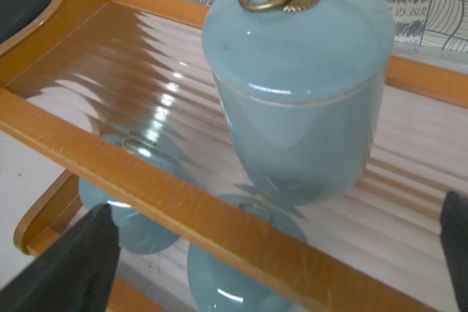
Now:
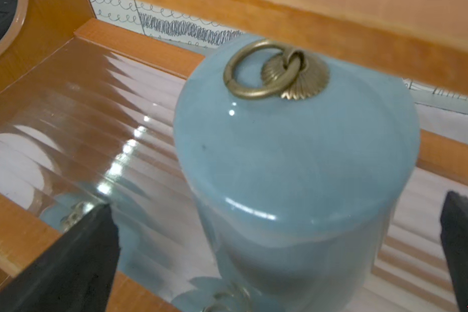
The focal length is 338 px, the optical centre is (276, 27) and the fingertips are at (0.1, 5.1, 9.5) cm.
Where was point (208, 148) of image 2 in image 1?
[229, 48]
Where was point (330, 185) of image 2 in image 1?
[321, 68]
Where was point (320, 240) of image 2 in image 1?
[313, 105]
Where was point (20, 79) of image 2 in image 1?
[68, 36]
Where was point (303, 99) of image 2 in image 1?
[300, 11]
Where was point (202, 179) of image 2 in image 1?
[227, 71]
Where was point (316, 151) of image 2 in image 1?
[311, 46]
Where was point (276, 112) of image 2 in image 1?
[280, 21]
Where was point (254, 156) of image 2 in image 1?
[265, 51]
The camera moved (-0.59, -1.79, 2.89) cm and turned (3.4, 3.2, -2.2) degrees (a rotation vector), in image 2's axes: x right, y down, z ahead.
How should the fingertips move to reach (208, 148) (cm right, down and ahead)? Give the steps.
Same point in image 1: (229, 48)
Lens distortion: small
Corrected for the turn = (229, 48) rotated by (-3.4, -3.2, 2.2) degrees = (208, 66)
Parallax in y = 66 − 148 = -82 px
Pixels from centre = 66 − 27 = 39 px
Depth = (focal length × move down − pixels from centre × move ahead) / parallax = (338 × (-1.79) − 39 × 2.89) / (-82) = (-605.02 − 112.71) / (-82) = -717.73 / (-82) = 8.8 cm
Right of the camera ≈ -1.8 cm
Down from the camera ≈ 2.9 cm
From the fingertips = (right, down, depth) − fingertips = (-1.8, 2.9, 8.8) − (0.1, 5.1, 9.5) = (-1.9, -2.2, -0.7) cm
Between the fingers? no
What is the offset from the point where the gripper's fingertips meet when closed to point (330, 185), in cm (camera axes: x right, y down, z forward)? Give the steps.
Same point in image 1: (321, 68)
Lens distortion: small
Corrected for the turn = (321, 68) rotated by (-3.4, -3.2, 2.2) degrees = (300, 90)
Parallax in y = 90 − 185 = -95 px
Pixels from centre = 90 − 27 = 63 px
Depth = (focal length × move down − pixels from centre × move ahead) / parallax = (338 × (-1.79) − 63 × 2.89) / (-95) = (-605.02 − 182.07) / (-95) = -787.09 / (-95) = 8.3 cm
Right of the camera ≈ 1.3 cm
Down from the camera ≈ 3.6 cm
From the fingertips = (right, down, depth) − fingertips = (1.3, 3.6, 8.3) − (0.1, 5.1, 9.5) = (1.2, -1.5, -1.2) cm
Between the fingers? no
